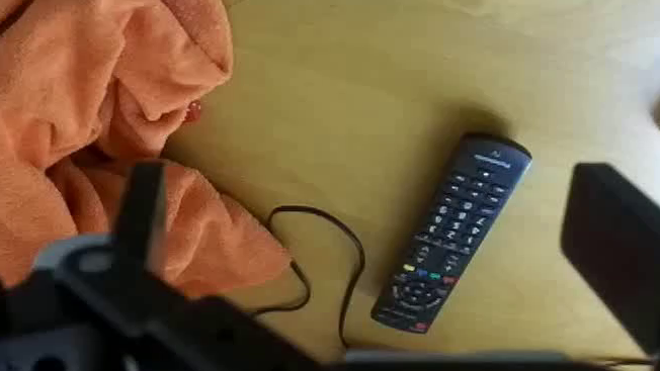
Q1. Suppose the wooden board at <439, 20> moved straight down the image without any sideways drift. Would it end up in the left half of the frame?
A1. no

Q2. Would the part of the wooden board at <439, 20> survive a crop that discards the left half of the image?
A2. yes

